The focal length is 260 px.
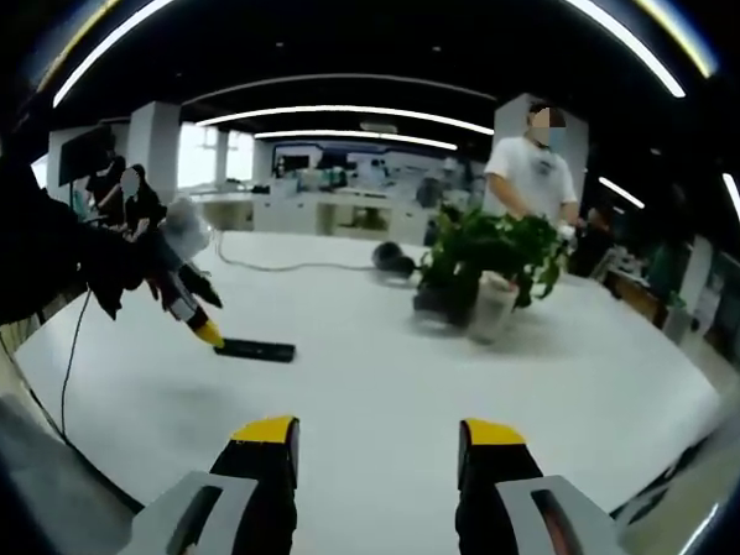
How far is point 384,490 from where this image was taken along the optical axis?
0.211 meters

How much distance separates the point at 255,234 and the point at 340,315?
83.0 cm

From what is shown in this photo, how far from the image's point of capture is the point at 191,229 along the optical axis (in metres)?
0.255

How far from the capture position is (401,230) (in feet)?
8.783

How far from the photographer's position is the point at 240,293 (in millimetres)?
597

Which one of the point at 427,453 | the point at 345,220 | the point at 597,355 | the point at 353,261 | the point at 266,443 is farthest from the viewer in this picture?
the point at 345,220

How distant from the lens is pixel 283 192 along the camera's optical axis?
2679 mm

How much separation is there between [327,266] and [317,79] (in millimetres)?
3800

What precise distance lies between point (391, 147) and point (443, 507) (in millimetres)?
5039

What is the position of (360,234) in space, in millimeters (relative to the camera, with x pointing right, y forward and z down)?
(-120, 3355, -558)

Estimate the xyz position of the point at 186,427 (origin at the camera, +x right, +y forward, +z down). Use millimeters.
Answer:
(-243, 238, 190)

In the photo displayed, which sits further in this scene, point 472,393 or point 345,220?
point 345,220

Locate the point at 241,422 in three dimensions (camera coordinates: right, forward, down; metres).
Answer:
(-0.167, 0.271, 0.183)

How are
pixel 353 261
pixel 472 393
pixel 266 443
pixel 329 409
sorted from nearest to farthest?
1. pixel 266 443
2. pixel 329 409
3. pixel 472 393
4. pixel 353 261

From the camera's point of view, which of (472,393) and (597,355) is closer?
(472,393)

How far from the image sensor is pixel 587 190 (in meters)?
2.132

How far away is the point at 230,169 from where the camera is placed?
14.618ft

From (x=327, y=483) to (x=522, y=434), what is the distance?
27.2 cm

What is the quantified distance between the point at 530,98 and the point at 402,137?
9.172ft

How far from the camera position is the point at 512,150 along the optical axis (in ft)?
3.584

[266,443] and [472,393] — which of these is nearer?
[266,443]

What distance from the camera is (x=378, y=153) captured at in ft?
14.255

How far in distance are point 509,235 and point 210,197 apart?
3.644 metres
